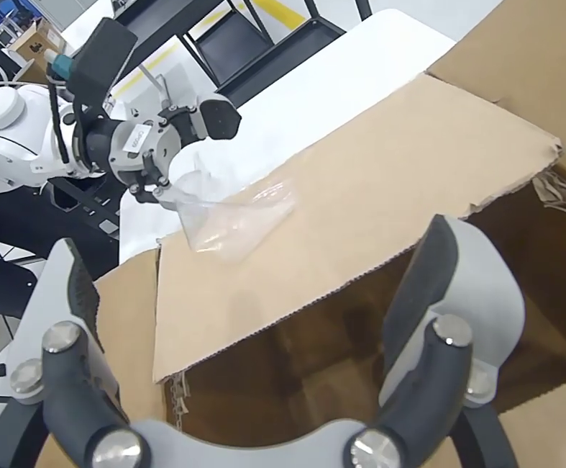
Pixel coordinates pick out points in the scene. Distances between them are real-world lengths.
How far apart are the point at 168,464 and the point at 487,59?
23.7 centimetres

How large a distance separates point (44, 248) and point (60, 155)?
68.2 cm

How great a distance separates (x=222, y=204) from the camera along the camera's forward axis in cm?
25.7

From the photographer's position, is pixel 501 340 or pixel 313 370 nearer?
pixel 501 340

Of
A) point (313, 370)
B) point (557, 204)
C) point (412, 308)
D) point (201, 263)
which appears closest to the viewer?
point (412, 308)

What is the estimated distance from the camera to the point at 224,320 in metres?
0.190

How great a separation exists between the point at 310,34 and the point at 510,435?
3.522 ft

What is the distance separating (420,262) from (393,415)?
42 mm

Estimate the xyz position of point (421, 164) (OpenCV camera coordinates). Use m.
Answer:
(0.072, -0.035, 0.185)

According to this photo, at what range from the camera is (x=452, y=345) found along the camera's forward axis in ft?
0.251

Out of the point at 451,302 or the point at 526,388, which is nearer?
the point at 451,302

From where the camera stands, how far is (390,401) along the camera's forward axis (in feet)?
0.245

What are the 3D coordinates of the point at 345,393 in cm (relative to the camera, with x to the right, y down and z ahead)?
(5.0, 13.3, 30.4)

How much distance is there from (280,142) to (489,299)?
45.7cm

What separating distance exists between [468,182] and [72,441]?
0.172 meters

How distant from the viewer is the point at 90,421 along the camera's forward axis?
2.56 inches

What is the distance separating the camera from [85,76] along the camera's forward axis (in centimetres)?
24.7

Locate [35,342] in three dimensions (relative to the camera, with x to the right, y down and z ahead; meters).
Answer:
(-0.059, 0.026, 0.081)

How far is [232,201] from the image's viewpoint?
255 millimetres

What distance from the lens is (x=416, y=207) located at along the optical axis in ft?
0.561

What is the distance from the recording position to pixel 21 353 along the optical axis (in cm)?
8.0

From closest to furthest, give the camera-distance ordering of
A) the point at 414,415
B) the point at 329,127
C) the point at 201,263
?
the point at 414,415 < the point at 201,263 < the point at 329,127

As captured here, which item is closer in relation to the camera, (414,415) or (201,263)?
(414,415)
